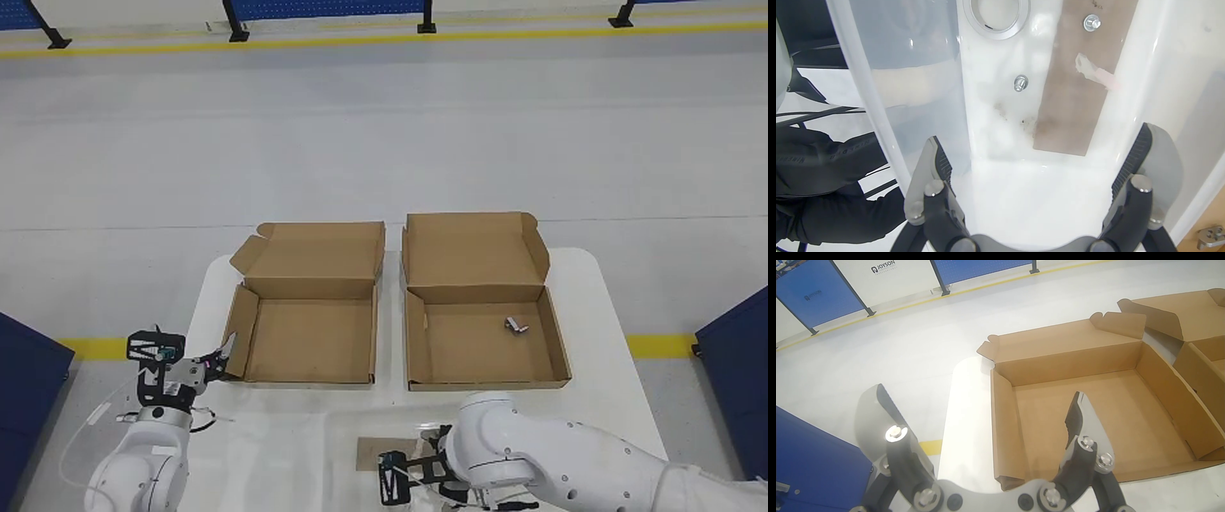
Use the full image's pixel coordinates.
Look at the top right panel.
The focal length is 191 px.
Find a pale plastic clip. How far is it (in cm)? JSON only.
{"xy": [1097, 72], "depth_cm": 17.5}
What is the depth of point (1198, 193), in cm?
11.6
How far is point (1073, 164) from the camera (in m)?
0.231
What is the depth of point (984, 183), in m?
0.253
